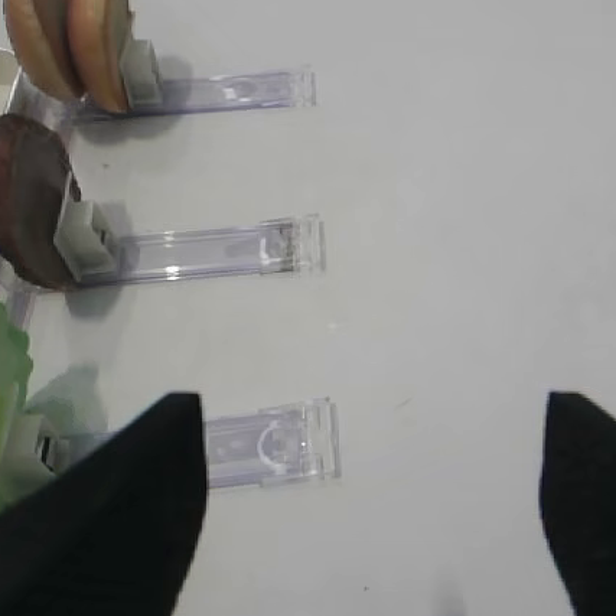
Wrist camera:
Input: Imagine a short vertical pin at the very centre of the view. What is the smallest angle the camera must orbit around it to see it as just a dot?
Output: ~36°
